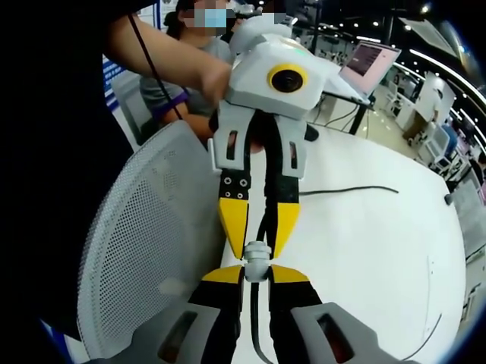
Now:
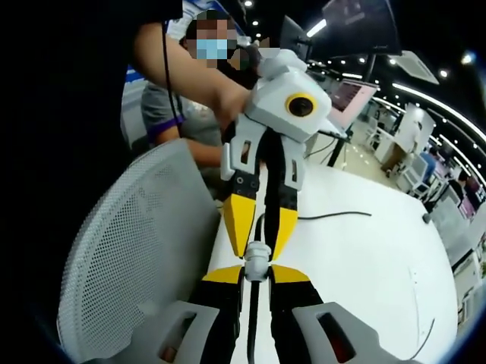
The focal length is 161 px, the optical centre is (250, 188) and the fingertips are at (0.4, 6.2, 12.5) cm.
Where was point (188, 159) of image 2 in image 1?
[193, 140]
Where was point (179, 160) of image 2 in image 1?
[183, 143]
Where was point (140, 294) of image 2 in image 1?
[161, 275]
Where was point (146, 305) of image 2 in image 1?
[168, 284]
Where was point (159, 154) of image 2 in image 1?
[159, 140]
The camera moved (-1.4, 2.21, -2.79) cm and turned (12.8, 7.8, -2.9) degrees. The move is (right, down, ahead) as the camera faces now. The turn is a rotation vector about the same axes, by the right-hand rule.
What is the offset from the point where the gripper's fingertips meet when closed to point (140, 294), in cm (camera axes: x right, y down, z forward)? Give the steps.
In image 1: (161, 275)
Lens distortion: too large to triangulate
Depth by eye ≈ 15.5 cm
Right of the camera ≈ -16.0 cm
Down from the camera ≈ 15.6 cm
Offset = (right, down, depth) − fingertips = (-16.0, 15.6, 15.5) − (0.4, 6.2, 12.5) = (-16.4, 9.4, 3.0) cm
Would closing now pinch that exact spot? no
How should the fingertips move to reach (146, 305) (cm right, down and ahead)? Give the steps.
In image 1: (168, 284)
Lens distortion: too large to triangulate
Depth by eye ≈ 15.5 cm
Right of the camera ≈ -15.7 cm
Down from the camera ≈ 17.7 cm
Offset = (right, down, depth) − fingertips = (-15.7, 17.7, 15.5) − (0.4, 6.2, 12.5) = (-16.1, 11.5, 3.0) cm
Would closing now pinch that exact spot? no
